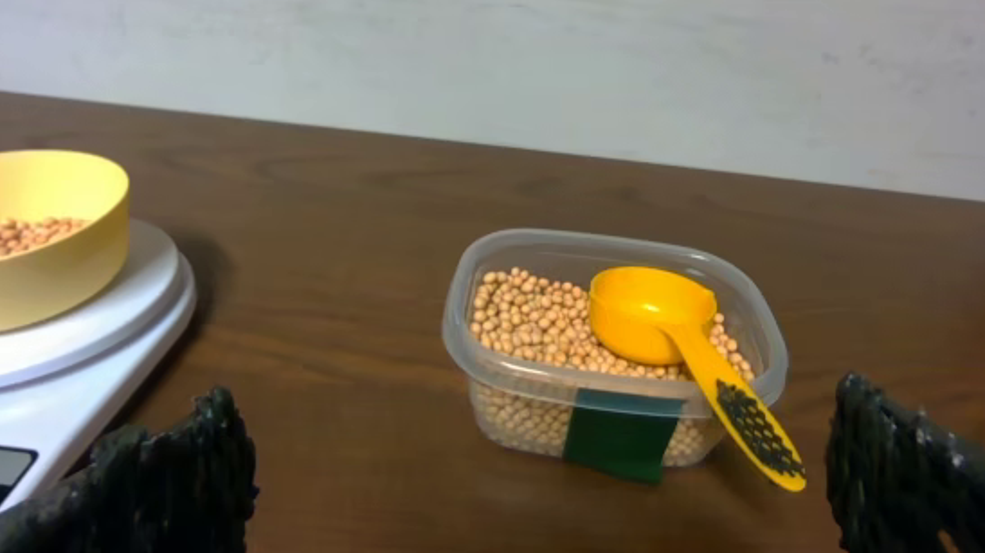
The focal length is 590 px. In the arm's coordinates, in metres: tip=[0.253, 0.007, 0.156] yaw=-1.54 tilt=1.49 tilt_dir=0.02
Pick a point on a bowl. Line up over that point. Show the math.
Bowl: pixel (26, 184)
Going straight down, the gripper lands: below the image
Error right in the image ≈ -0.273 m
Error up in the image ≈ 0.229 m
Image right, in the arm's axes = (cos(yaw), sin(yaw)) = (cos(-1.54), sin(-1.54)) = (0.031, -1.000)
Image up, in the arm's axes = (-sin(yaw), cos(yaw)) = (1.000, 0.031)
Move = error right × image right + error up × image up = -0.273 × (0.031, -1.000) + 0.229 × (1.000, 0.031) = (0.221, 0.280) m
New position = tip + move = (0.253, 0.007) + (0.221, 0.280) = (0.474, 0.287) m
Distance to move = √(0.221² + 0.280²) = 0.357 m
Lined up before the move (within 0.02 m)? 0.357 ≥ 0.02, so no
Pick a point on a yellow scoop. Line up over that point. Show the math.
Yellow scoop: pixel (650, 307)
Going straight down, the gripper lands: below the image
Error right in the image ≈ 0.075 m
Error up in the image ≈ 0.191 m
Image right, in the arm's axes = (cos(yaw), sin(yaw)) = (cos(-1.54), sin(-1.54)) = (0.031, -1.000)
Image up, in the arm's axes = (-sin(yaw), cos(yaw)) = (1.000, 0.031)
Move = error right × image right + error up × image up = 0.075 × (0.031, -1.000) + 0.191 × (1.000, 0.031) = (0.193, -0.069) m
New position = tip + move = (0.253, 0.007) + (0.193, -0.069) = (0.446, -0.062) m
Distance to move = √(0.193² + (-0.069)²) = 0.205 m
Lined up before the move (within 0.02 m)? 0.205 ≥ 0.02, so no
